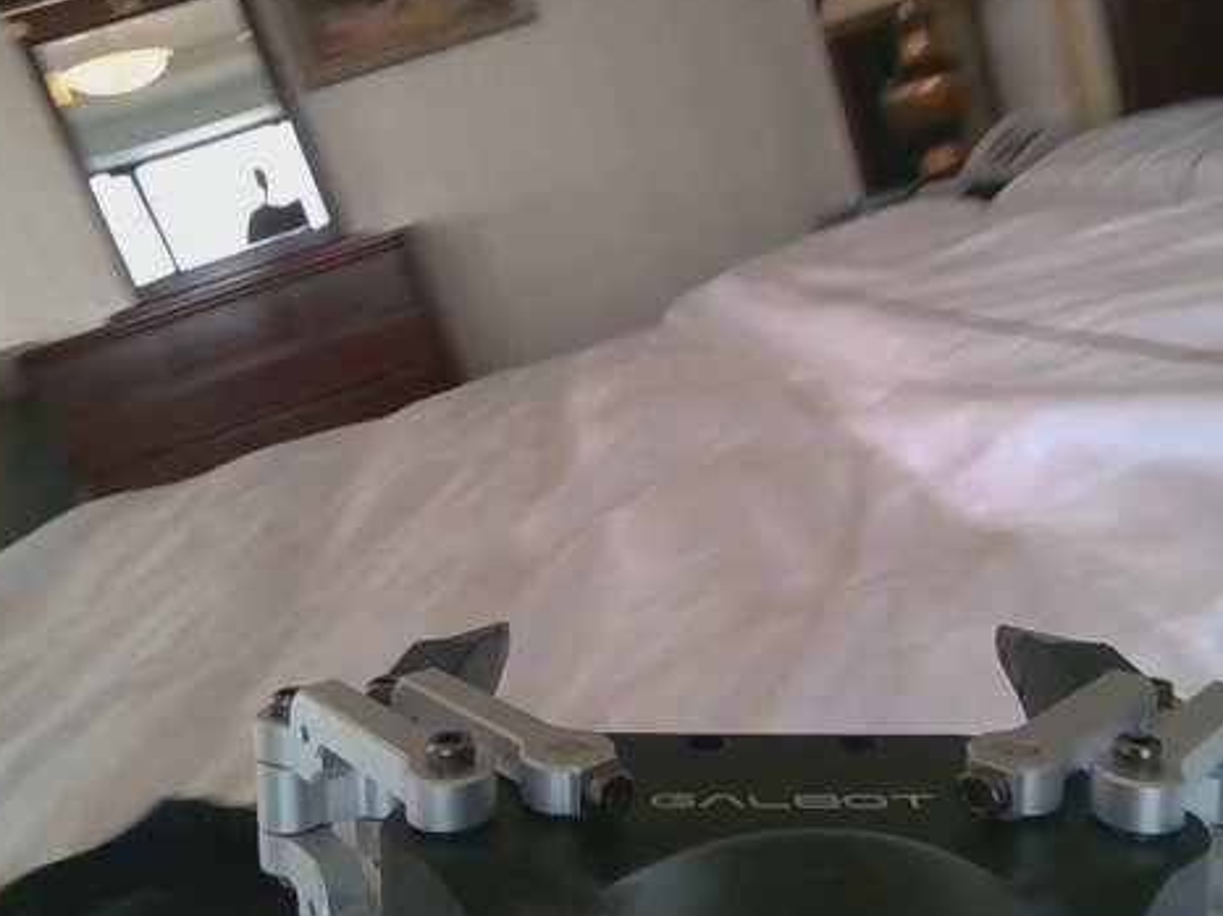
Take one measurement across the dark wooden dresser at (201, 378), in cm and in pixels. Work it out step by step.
Actual span ≈ 111.1 cm
Opposite edges: (54, 427), (428, 304)
Apparent span = √((428 − 54)² + (427 − 304)²) = 394 px
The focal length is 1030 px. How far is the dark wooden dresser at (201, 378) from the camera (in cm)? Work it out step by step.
Depth = focal length × actual span ÷ apparent span = 1030 × 111.1 ÷ 394 = 290.4 cm
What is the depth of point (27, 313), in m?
3.26
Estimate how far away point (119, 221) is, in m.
3.23
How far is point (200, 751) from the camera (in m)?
0.68
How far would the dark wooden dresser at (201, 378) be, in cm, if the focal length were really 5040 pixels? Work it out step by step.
Depth = focal length × actual span ÷ apparent span = 5040 × 111.1 ÷ 394 = 1421.2 cm
